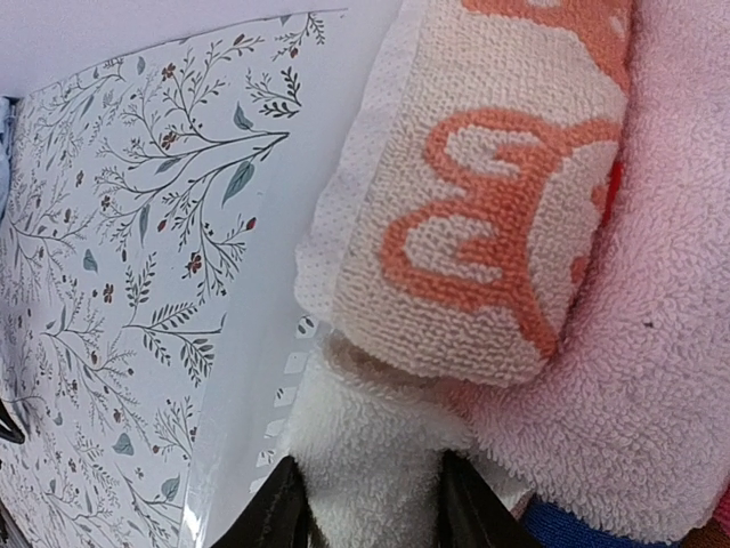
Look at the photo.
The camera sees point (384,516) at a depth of 77 millimetres.
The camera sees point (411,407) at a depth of 76 millimetres.
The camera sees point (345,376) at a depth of 79 millimetres.
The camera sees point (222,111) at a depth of 243 millimetres.
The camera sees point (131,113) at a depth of 288 millimetres.
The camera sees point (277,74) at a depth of 230 millimetres.
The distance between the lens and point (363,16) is 212 millimetres.
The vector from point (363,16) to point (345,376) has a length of 227 millimetres.
